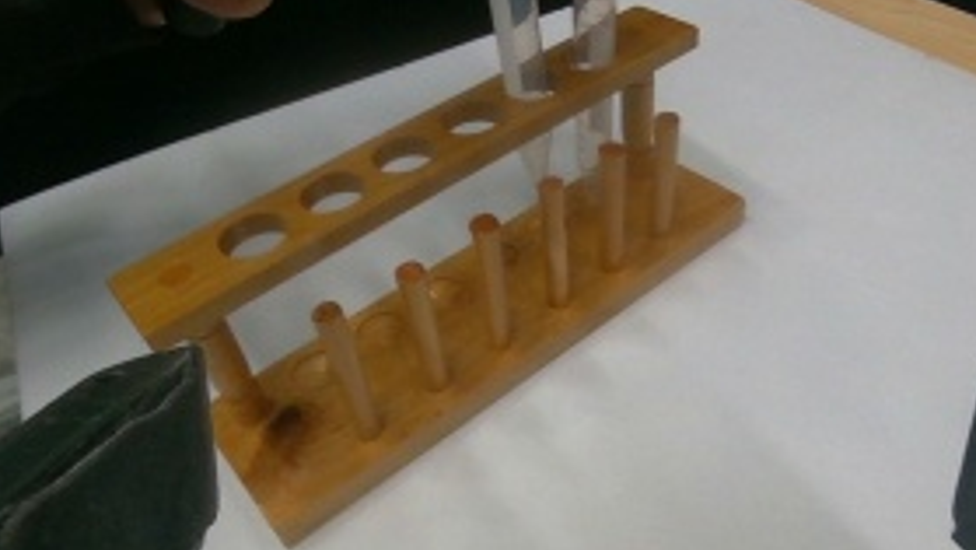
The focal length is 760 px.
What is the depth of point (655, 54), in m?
0.300
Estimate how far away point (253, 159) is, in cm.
43.3
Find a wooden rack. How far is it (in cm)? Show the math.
Position in the image: (330, 418)
Opposite edges: (384, 133), (540, 361)
Apparent span = √((540 - 384)² + (361 - 133)²) = 276 px
Actual span ≈ 10.2 cm
Distance from the camera = focal length · actual span / apparent span = 760 · 10.2 / 276 = 28.1 cm
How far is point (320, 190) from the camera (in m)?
0.262
